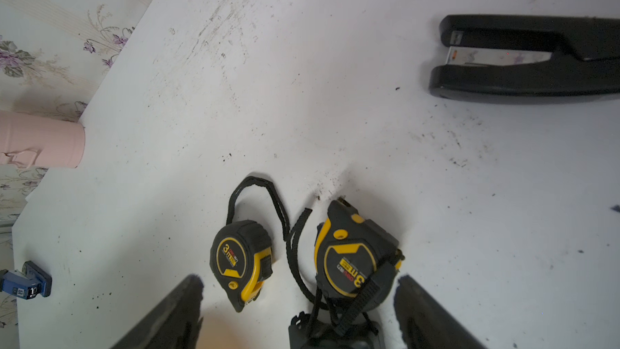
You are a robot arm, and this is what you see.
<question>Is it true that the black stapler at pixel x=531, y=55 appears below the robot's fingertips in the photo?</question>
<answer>Nope</answer>
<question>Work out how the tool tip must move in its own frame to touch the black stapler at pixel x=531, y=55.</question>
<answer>Right: 143 millimeters / up: 77 millimeters / forward: 89 millimeters</answer>
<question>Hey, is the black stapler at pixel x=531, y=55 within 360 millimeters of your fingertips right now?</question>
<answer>Yep</answer>
